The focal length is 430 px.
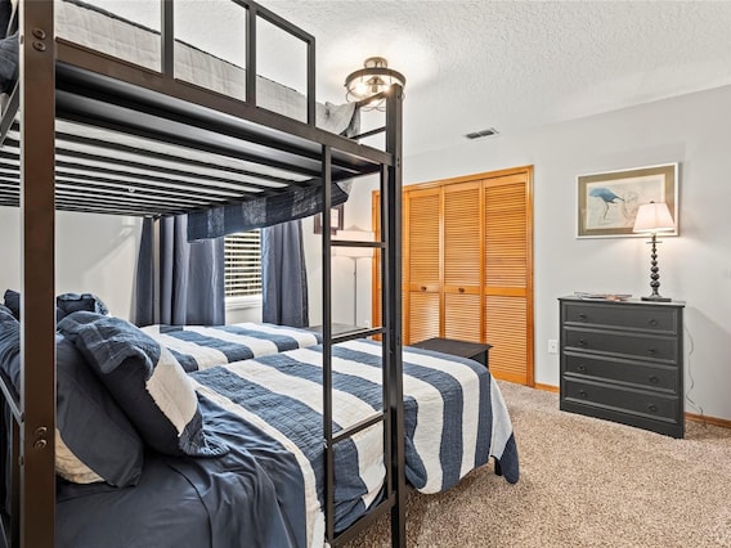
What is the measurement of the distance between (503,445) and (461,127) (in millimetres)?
2827

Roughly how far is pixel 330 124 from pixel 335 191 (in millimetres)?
419

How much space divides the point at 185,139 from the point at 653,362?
3251mm

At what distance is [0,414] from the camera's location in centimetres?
119

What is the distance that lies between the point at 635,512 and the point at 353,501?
1.44 meters

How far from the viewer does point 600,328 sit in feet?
10.6

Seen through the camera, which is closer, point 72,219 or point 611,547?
point 611,547

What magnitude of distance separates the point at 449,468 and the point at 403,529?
378mm

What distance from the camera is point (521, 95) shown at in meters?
3.24

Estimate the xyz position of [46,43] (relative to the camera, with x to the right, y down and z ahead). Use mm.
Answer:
(-587, -425, 774)

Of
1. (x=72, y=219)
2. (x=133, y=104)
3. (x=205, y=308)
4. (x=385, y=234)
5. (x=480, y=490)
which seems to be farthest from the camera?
(x=205, y=308)

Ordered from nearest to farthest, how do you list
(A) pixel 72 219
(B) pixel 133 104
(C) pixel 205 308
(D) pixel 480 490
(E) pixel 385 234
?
1. (B) pixel 133 104
2. (E) pixel 385 234
3. (D) pixel 480 490
4. (A) pixel 72 219
5. (C) pixel 205 308

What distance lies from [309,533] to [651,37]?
3021mm

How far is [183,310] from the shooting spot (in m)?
3.66

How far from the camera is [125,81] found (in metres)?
0.92

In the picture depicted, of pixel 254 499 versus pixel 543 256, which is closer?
pixel 254 499

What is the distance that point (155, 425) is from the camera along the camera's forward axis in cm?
118

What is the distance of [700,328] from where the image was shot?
325 cm

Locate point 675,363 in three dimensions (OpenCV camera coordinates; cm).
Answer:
(210, 61, 295)

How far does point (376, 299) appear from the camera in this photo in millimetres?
5285

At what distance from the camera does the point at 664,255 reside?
11.1ft

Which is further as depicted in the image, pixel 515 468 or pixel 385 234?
pixel 515 468

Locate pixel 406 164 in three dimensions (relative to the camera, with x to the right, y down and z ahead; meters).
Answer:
(0.47, -1.27, 4.94)
